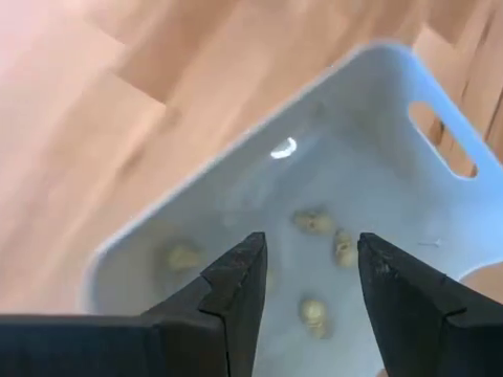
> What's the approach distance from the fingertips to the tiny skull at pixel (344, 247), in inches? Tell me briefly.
Roughly 4.5 inches ahead of the tips.
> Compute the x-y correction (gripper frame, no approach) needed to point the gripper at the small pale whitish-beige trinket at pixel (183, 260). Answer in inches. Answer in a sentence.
The gripper should go 2.9 inches to the left and 2.3 inches down.
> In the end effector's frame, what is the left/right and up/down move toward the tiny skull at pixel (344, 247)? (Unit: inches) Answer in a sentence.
The sideways and vertical offset from the gripper's axis to the tiny skull at pixel (344, 247) is 1.2 inches to the right and 2.5 inches down.
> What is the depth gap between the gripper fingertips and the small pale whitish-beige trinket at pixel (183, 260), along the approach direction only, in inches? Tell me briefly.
Close to 3.6 inches.
